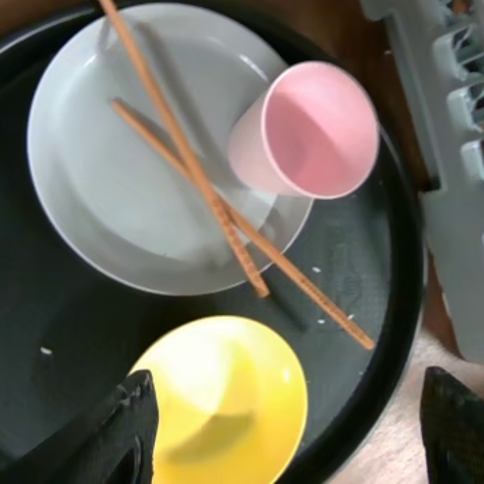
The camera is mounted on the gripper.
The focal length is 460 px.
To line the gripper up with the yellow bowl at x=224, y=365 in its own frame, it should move 4.7 cm to the left and 15.2 cm down.
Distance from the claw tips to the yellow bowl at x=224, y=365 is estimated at 23.7 cm.
